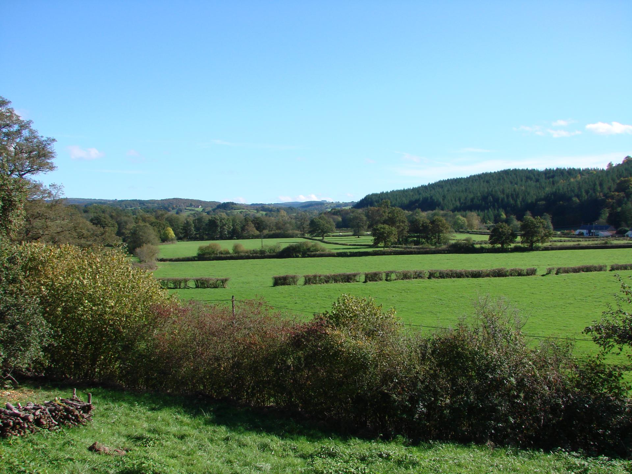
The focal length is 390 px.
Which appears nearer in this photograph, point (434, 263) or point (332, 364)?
point (332, 364)

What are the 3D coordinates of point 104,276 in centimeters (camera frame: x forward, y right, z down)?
(1650, -896, 168)

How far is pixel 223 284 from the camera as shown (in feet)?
156

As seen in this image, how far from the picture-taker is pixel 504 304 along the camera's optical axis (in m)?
14.9

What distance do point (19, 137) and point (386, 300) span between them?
3463 cm

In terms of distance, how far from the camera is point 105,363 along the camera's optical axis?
51.4 feet

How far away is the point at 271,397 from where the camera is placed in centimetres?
1393

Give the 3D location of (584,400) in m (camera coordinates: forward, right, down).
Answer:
(10.98, 7.56, 4.60)

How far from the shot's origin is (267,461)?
904 cm

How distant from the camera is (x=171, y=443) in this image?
9.46 meters

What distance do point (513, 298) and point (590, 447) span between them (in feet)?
96.3

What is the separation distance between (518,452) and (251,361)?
828cm

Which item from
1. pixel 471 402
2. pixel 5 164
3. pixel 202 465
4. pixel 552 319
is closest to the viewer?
pixel 202 465

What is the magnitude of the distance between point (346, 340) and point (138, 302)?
9.23 meters

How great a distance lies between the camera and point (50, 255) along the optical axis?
17531mm

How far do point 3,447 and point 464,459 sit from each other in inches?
387

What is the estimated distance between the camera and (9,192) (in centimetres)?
1648

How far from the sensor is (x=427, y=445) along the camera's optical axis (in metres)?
10.4

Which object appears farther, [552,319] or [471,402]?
[552,319]

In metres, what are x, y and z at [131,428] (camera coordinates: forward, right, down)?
(10.24, -4.85, 5.04)

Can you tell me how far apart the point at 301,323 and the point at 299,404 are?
126 inches

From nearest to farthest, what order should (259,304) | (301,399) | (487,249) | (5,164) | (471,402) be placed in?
(471,402)
(301,399)
(259,304)
(5,164)
(487,249)

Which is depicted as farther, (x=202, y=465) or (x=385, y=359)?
(x=385, y=359)
